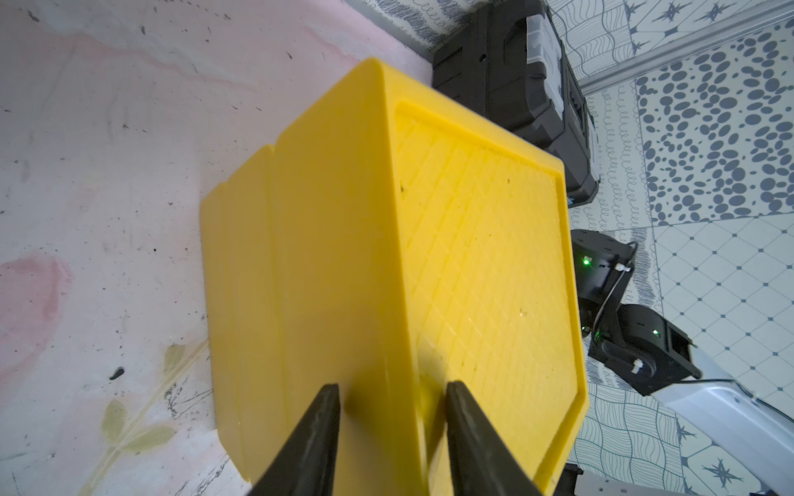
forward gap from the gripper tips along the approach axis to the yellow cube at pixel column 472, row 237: 0.041 m
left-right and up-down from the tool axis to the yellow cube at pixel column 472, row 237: Right 0.032 m, then up 0.039 m
